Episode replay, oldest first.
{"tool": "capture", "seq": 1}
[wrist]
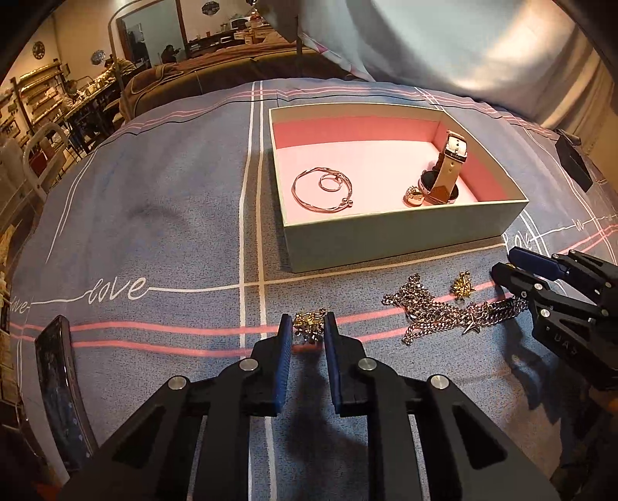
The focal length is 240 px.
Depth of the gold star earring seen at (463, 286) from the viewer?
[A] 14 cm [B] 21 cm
A
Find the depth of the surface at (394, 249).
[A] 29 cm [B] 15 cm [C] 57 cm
B
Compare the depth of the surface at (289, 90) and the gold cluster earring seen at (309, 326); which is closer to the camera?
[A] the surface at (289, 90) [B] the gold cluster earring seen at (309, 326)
B
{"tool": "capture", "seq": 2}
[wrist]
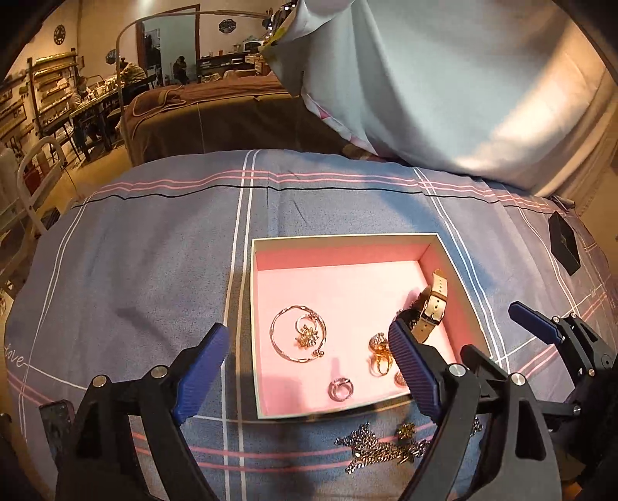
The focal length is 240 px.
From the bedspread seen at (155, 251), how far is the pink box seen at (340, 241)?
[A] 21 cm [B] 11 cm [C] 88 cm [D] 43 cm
A
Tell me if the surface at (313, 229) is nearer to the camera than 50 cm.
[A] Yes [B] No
A
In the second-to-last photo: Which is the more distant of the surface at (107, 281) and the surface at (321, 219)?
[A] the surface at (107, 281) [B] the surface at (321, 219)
A
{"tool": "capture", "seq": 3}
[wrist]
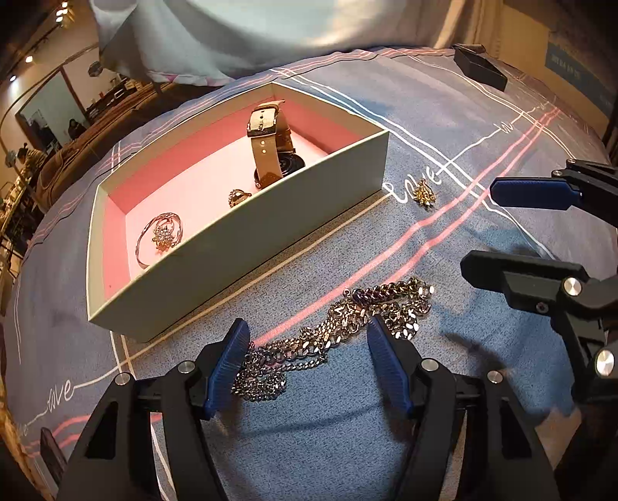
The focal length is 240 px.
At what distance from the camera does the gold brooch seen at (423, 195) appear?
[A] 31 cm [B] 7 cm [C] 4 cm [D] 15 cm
D
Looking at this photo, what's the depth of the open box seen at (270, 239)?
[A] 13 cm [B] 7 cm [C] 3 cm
A
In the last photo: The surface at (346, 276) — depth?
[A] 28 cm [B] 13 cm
B
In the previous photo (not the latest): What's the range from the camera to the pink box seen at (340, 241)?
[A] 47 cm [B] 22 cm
B
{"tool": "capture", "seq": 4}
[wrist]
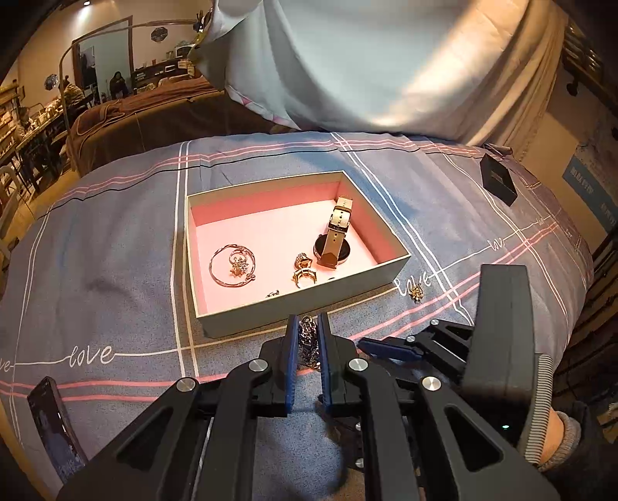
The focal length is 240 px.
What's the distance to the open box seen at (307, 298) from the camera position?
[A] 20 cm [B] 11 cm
A
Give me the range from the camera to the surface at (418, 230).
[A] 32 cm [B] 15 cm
A
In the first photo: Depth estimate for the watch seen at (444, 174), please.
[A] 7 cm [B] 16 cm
B
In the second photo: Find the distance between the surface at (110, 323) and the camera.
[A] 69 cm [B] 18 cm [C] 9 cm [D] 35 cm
B
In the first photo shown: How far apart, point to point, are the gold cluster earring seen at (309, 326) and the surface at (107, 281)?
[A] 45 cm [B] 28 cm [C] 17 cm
C
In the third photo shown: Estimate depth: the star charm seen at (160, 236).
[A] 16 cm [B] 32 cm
A
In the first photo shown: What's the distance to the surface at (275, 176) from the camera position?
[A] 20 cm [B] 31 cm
A
